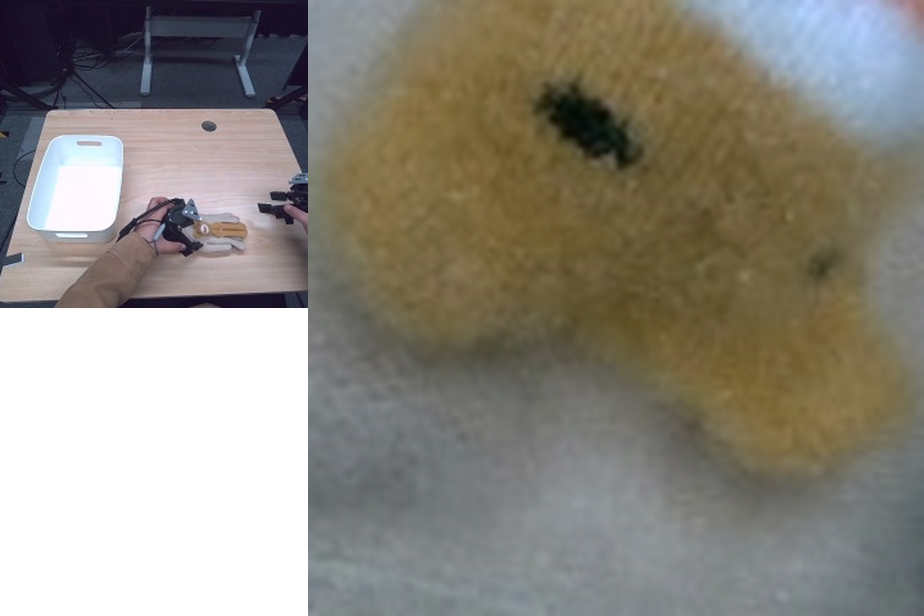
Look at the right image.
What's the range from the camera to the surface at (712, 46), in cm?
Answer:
about 8.6 cm
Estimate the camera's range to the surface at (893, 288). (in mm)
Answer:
about 98 mm
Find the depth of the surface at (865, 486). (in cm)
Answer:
about 8.9 cm
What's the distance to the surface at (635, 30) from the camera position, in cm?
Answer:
about 8.6 cm
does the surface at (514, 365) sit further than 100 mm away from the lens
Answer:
no
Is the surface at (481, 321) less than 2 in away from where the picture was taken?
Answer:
no
